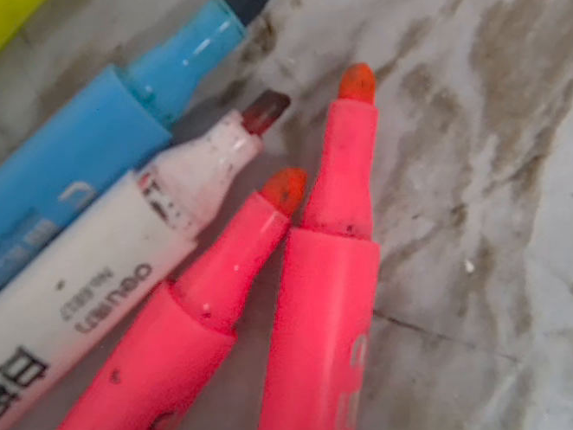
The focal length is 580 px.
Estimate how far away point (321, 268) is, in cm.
8.6
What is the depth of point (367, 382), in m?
0.098
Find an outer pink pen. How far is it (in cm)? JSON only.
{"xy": [316, 339], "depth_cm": 8.5}
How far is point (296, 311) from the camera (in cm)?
8.6
